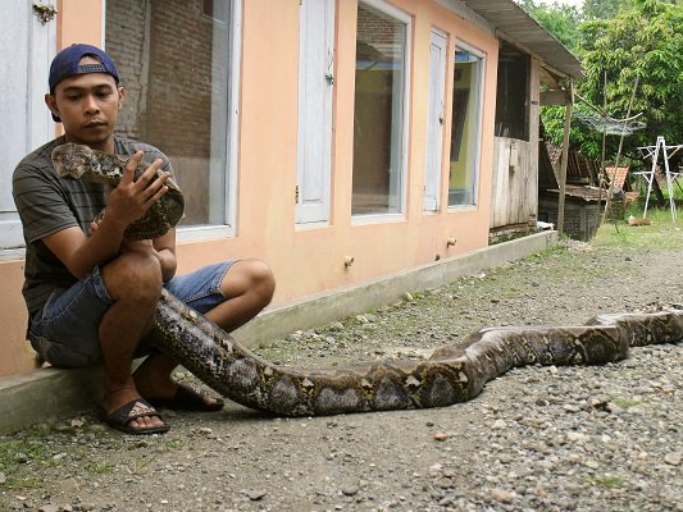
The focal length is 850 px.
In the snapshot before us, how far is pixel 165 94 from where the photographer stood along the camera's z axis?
5.96 m

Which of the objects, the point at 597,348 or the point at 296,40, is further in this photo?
the point at 296,40

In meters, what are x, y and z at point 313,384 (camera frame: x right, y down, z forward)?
(-0.14, 0.65, 4.33)

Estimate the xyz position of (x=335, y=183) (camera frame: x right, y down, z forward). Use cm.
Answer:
(-6, -69, 816)

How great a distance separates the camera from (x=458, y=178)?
1199cm

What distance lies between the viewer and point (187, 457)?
3.70 meters

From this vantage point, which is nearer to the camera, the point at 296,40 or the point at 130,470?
the point at 130,470

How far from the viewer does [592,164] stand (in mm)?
23724

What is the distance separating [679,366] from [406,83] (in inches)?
193

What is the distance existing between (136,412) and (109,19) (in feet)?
8.36

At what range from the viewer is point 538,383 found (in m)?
5.34

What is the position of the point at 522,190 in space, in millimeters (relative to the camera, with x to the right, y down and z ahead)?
(3225, -1178, 15252)

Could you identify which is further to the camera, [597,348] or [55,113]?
[597,348]

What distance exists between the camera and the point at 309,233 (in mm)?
7640

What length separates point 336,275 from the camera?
8172 millimetres

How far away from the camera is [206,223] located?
6284 mm

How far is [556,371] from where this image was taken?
225 inches

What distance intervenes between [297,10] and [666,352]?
410 cm

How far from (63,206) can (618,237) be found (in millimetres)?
16894

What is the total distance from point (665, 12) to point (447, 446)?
31.8 m

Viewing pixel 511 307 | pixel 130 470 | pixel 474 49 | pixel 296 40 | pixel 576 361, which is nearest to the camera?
pixel 130 470

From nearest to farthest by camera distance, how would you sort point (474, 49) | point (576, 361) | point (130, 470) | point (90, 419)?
point (130, 470) < point (90, 419) < point (576, 361) < point (474, 49)

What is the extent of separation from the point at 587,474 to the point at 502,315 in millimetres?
4765
